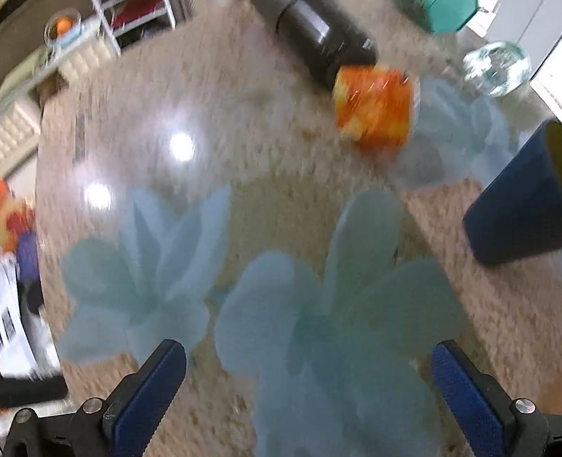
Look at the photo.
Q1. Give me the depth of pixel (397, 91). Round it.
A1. 18 cm

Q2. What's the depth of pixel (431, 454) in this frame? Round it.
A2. 15 cm

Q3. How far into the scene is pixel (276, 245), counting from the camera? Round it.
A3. 21 cm

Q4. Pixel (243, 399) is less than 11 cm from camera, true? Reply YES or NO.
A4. NO

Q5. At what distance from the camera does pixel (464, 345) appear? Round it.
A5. 17 cm

